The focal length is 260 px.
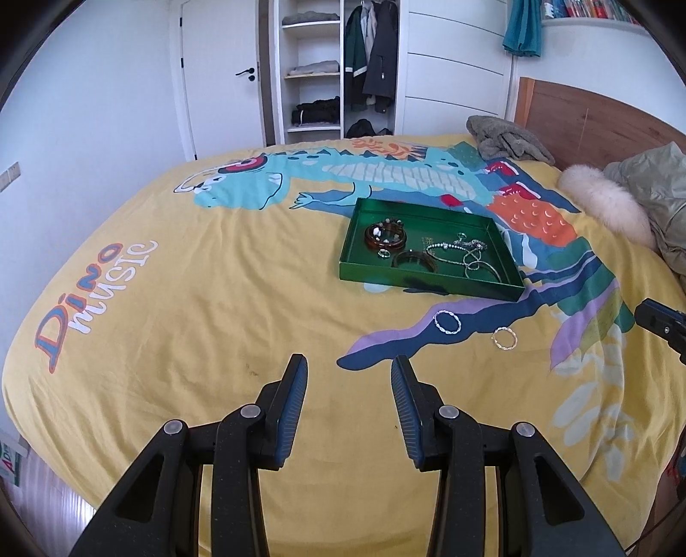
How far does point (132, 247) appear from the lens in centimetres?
47.8

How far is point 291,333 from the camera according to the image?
33.5 cm

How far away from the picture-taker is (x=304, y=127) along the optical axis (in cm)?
146.4

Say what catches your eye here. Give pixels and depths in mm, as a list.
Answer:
- bed (192, 309): 353 mm

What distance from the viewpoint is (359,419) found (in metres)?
0.26

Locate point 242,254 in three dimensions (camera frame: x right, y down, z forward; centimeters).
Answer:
(-19.0, -6.7, 44.2)

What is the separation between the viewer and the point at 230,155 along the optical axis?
1006 millimetres

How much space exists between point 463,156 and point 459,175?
236mm

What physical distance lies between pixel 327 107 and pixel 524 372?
5.725 ft

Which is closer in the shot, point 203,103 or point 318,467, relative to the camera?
point 318,467

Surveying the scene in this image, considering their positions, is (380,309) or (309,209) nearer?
(380,309)

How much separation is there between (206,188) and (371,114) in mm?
1395

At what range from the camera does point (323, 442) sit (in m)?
0.24

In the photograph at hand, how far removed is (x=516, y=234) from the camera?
466 millimetres

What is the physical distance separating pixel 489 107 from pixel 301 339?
1766 millimetres

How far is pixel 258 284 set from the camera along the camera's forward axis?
0.39 metres

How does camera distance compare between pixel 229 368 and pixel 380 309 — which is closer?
pixel 229 368

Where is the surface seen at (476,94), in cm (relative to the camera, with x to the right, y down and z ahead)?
(78.3, -121.5, 113.8)
